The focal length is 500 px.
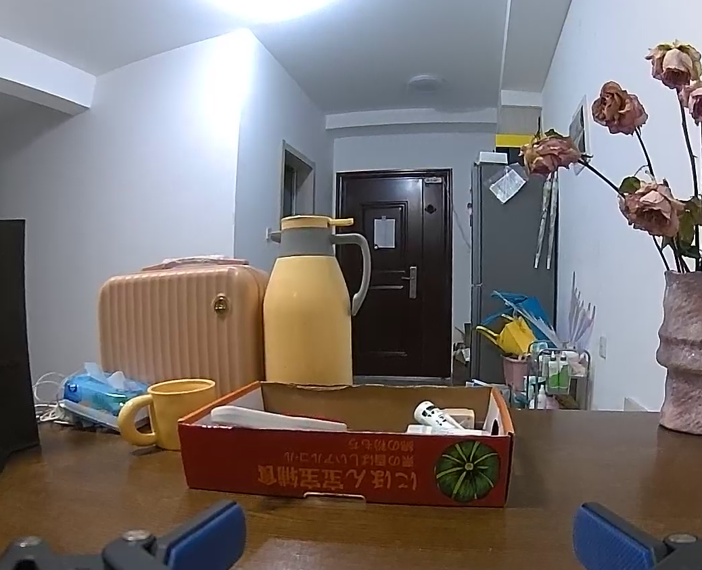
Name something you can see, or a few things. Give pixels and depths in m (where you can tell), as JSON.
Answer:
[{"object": "shallow red cardboard box", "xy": [341, 471], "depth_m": 0.433}, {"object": "yellow thermos jug", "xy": [309, 304], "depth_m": 0.746}, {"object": "pink ribbed case", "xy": [177, 319], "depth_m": 0.776}, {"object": "brown table", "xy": [410, 562], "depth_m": 0.321}, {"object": "yellow mug", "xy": [173, 422]}]

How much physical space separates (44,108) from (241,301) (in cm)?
401.8

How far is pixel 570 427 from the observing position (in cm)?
65.1

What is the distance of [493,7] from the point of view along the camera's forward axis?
2.77 m

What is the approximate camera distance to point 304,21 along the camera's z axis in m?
3.08

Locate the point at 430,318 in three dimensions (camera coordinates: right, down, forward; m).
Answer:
(0.779, 0.329, 4.917)

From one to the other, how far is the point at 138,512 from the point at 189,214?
2.92 m

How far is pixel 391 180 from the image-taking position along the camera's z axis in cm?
505.0

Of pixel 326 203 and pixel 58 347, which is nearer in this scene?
pixel 58 347

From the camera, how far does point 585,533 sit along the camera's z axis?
10.8cm

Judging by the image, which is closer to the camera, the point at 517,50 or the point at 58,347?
the point at 517,50

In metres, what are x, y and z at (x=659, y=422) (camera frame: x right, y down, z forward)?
(0.479, 0.198, 0.658)

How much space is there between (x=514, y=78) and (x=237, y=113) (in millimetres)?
2005

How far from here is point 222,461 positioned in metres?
0.46

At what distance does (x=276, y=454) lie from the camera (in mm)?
445

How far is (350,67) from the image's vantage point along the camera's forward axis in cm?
384.4

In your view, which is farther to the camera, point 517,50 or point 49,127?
point 49,127

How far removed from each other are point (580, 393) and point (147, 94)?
3.35m
